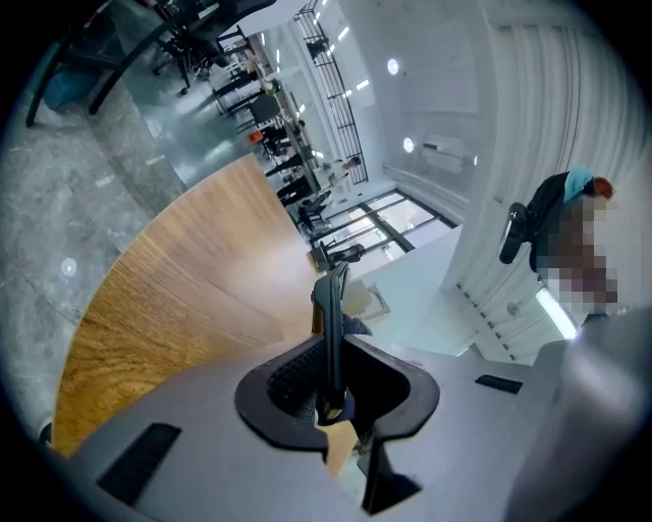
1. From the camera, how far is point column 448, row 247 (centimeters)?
329.5 cm
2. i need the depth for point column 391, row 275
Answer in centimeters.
336.3 cm
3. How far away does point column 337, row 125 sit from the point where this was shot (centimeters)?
478.4 cm
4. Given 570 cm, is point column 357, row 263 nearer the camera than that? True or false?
True
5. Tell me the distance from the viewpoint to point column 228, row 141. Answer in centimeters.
166.2 cm
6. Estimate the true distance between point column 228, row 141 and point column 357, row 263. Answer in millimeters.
3866 mm
